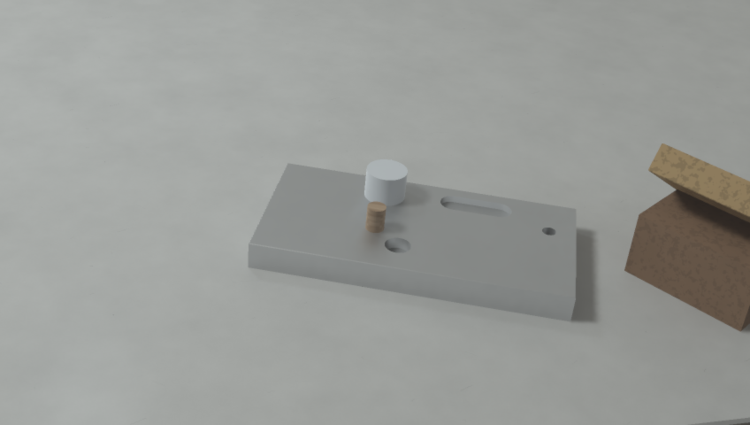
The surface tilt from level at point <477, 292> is 90 degrees.
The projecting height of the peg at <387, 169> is 0.022 m.
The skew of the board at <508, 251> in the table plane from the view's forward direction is 84 degrees.
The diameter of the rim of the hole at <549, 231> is 0.010 m.
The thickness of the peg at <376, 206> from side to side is 0.013 m.
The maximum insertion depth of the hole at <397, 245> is 0.008 m.
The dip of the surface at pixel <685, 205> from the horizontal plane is 0 degrees.
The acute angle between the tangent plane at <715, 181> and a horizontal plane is 57 degrees.
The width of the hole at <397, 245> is 0.018 m.
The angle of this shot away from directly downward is 58 degrees.
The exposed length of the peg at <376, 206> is 0.018 m.
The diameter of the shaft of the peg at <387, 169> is 0.030 m.
